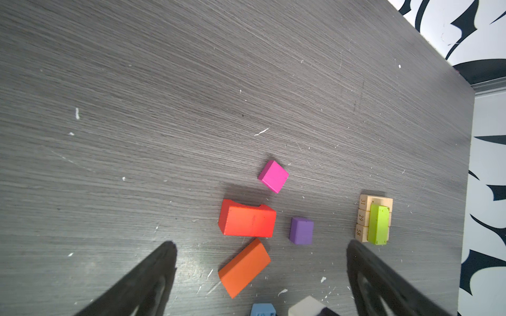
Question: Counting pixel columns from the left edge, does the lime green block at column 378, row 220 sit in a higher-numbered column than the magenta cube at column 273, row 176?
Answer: Yes

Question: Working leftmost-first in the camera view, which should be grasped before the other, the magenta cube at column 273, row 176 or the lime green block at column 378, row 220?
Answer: The magenta cube

